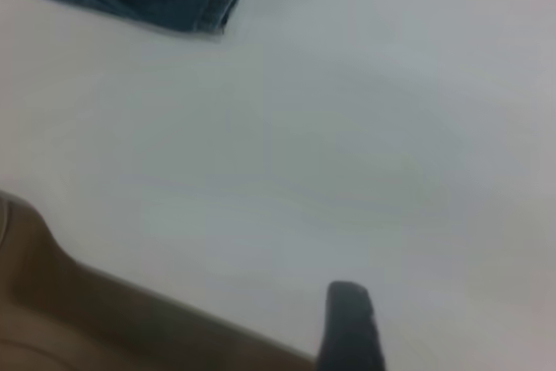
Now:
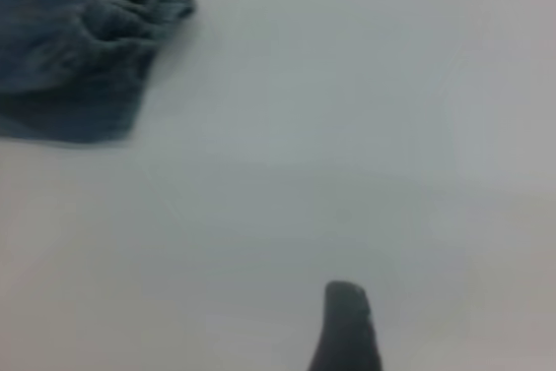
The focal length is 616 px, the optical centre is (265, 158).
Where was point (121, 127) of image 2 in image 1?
[214, 19]
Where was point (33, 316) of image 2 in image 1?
[106, 192]
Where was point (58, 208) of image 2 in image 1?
[142, 92]
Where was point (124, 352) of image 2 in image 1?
[187, 242]
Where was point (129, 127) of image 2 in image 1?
[222, 20]
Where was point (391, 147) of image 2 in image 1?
[495, 86]
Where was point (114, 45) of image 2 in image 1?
out of view
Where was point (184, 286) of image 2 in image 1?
[253, 191]
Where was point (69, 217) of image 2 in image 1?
[151, 102]
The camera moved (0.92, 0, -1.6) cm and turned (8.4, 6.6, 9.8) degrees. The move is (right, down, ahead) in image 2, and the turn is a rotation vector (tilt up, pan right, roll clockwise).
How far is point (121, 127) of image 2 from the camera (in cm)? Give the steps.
Match in image 1: (214, 19)
Lens distortion: small
Without the rotation = (214, 19) rotated by (-8.4, -6.6, -9.8) degrees = (128, 126)
Parallax in x = 128 - 121 = 7 px, too small to triangulate
Estimated depth ≈ 49.6 cm
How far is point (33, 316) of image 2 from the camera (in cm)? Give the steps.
Match in image 1: (106, 192)
Lens distortion: small
Without the rotation = (106, 192) rotated by (-8.4, -6.6, -9.8) degrees = (40, 321)
Parallax in x = 40 - 33 = 7 px, too small to triangulate
Estimated depth ≈ 42.0 cm
